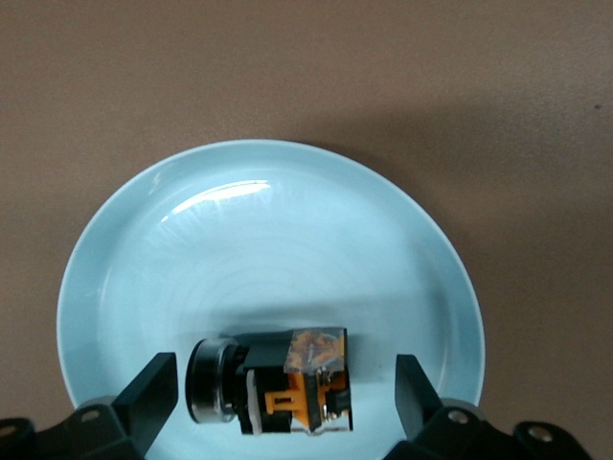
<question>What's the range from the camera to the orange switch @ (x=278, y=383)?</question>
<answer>5.6in.</answer>
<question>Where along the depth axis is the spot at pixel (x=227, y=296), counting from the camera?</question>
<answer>6.8in.</answer>
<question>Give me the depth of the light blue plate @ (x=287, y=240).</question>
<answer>6.4in.</answer>
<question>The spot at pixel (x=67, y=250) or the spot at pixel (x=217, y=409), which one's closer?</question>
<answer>The spot at pixel (x=217, y=409).</answer>
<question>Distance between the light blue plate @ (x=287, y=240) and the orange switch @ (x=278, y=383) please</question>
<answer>2.3in.</answer>
